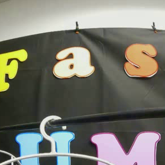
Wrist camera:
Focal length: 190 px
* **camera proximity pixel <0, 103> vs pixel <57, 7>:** Pixel <0, 103>.
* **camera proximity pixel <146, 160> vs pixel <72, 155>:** Pixel <72, 155>.
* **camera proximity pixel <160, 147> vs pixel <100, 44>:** Pixel <160, 147>.
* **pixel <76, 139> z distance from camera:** 900 millimeters.
